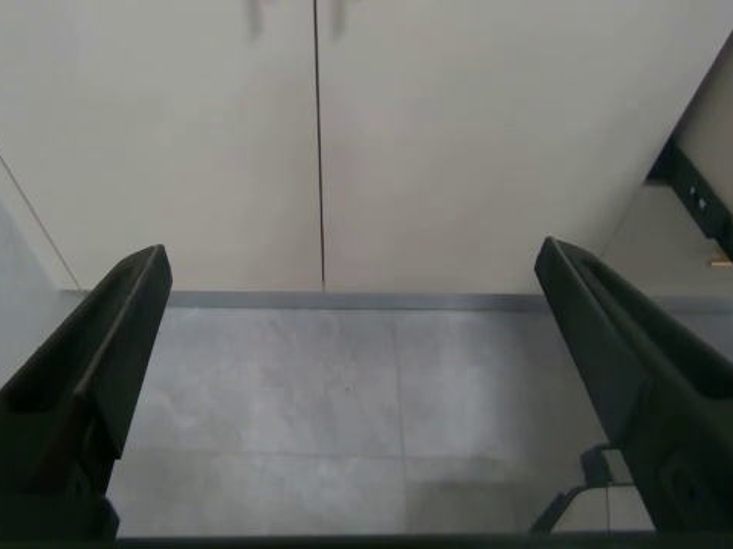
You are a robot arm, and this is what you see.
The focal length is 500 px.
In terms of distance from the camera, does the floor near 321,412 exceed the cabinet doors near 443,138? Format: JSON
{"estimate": true}
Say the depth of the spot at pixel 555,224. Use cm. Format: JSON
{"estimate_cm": 70.1}
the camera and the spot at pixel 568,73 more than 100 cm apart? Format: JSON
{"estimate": false}
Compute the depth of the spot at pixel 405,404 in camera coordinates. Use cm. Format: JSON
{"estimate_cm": 76.6}
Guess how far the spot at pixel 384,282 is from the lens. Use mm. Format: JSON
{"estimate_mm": 772}
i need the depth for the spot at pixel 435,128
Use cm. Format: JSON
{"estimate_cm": 57.6}
